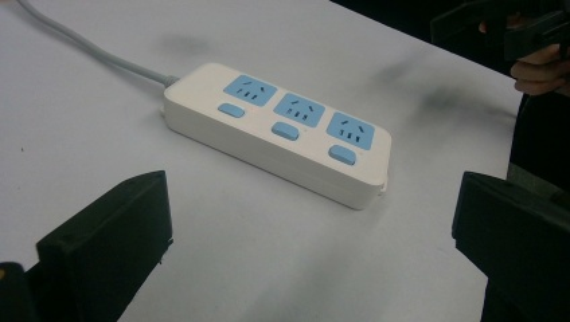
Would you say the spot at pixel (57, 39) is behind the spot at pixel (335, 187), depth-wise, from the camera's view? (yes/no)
Yes
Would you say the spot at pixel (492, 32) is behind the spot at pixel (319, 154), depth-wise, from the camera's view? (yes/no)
Yes
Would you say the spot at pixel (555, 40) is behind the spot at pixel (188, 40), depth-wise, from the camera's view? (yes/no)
No
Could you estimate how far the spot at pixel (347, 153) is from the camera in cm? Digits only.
19.6
